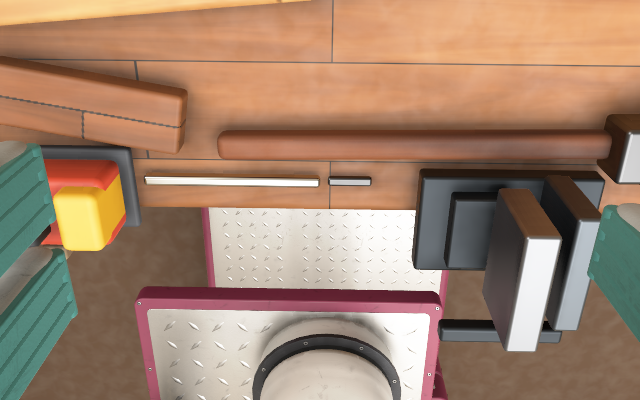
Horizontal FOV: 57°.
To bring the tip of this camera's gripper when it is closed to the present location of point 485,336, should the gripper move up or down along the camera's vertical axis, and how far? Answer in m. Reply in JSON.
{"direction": "down", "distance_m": 0.126}

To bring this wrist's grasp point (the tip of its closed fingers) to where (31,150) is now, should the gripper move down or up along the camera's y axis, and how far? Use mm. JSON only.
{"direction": "up", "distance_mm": 18}

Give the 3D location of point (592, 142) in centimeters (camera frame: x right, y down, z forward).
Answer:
(25.7, -5.4, 55.0)

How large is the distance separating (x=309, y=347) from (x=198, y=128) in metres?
0.26

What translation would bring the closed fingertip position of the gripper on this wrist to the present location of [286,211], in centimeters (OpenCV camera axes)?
(-7.1, 1.6, 108.4)

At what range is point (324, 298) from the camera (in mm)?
658

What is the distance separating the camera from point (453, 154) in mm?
558

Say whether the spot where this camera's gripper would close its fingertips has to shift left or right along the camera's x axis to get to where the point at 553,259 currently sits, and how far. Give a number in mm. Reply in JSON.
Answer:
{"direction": "right", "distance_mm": 186}

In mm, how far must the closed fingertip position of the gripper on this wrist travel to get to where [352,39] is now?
433

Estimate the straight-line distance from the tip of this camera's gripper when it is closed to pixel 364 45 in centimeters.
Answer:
43.4

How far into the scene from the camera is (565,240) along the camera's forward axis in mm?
514

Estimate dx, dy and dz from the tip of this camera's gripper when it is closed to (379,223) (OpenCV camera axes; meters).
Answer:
(0.123, 0.041, 1.093)

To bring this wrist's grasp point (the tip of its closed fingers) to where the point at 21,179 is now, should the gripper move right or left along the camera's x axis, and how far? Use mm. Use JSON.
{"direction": "left", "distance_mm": 60}

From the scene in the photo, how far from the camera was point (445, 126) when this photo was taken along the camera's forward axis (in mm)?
572

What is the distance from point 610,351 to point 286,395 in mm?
1416

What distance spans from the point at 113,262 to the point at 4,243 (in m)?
1.55

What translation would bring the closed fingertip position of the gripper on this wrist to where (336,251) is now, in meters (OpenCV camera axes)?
(0.034, 0.103, 1.126)

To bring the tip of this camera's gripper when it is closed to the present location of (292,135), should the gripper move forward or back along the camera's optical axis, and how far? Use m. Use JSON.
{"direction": "forward", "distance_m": 0.425}

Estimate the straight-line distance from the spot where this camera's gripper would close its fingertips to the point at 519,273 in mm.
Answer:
385

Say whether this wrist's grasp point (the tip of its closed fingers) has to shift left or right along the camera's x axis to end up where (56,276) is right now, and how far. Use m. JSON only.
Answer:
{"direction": "left", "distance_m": 0.060}
